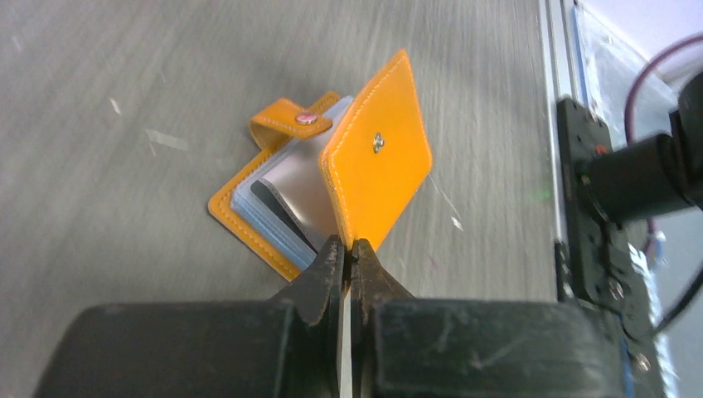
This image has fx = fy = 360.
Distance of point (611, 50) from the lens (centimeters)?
46

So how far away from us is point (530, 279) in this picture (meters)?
0.25

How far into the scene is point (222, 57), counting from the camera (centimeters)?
18

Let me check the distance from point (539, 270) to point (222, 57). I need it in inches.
10

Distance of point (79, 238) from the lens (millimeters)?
131

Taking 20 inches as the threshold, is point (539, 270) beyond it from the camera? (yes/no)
No

